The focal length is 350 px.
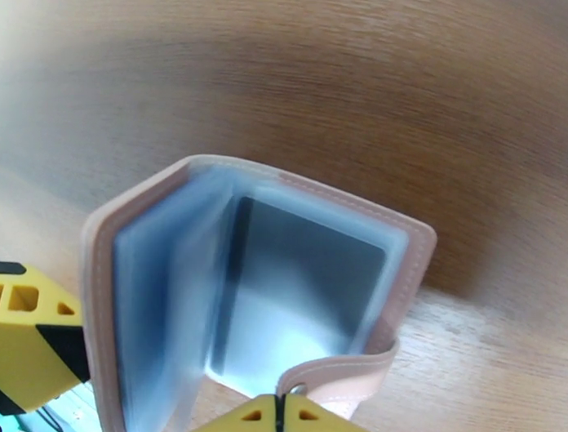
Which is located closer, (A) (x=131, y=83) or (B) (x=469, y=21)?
(B) (x=469, y=21)

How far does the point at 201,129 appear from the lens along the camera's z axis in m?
0.13

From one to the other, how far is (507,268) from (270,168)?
92 millimetres

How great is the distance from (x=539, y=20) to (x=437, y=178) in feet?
0.24

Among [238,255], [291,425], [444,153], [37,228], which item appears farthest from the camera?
[37,228]

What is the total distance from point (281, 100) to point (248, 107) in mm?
13

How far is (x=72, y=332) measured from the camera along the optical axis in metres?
0.07

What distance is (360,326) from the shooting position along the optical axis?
11.9 centimetres

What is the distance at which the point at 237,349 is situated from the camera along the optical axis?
140 mm

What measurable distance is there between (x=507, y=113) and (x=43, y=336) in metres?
0.15

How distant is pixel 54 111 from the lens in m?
0.16

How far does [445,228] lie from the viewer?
105mm

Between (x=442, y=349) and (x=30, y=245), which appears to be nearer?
(x=442, y=349)

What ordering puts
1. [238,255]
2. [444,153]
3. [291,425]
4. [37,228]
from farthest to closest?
[37,228]
[238,255]
[444,153]
[291,425]

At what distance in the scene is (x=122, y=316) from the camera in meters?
0.07

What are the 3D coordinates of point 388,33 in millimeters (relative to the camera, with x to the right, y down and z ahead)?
(34, -60, 97)

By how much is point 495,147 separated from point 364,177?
0.153 feet

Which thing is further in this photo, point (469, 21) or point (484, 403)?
point (484, 403)

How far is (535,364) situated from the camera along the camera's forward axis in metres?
0.10

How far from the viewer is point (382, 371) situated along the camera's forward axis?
10.6 cm

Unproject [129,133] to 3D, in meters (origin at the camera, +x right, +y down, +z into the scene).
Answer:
(-0.071, -0.038, 0.143)

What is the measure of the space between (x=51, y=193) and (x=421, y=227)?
0.20 metres

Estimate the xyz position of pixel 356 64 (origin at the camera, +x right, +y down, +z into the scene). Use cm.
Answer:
(2.4, -5.0, 10.4)
